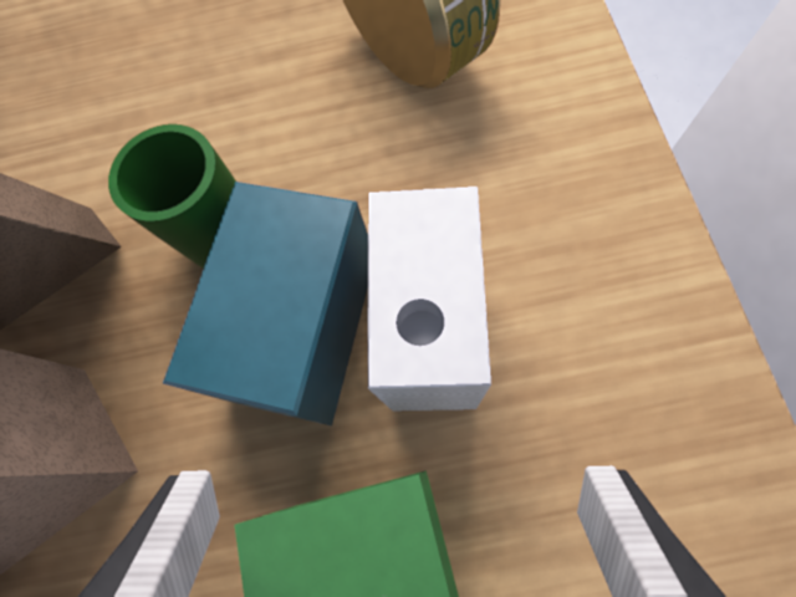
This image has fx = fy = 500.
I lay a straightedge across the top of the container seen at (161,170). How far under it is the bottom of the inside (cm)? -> Roughly 5.3 cm.
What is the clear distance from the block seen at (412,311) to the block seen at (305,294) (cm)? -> Roughly 0.8 cm.
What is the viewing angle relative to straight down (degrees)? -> Roughly 19 degrees.
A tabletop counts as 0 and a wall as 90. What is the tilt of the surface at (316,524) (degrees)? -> Roughly 0 degrees.
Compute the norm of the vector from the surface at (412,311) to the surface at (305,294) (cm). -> Roughly 3.7 cm.
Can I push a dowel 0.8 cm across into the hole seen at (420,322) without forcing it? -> Yes.
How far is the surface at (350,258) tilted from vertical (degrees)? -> Roughly 0 degrees.
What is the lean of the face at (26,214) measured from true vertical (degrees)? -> Roughly 0 degrees.
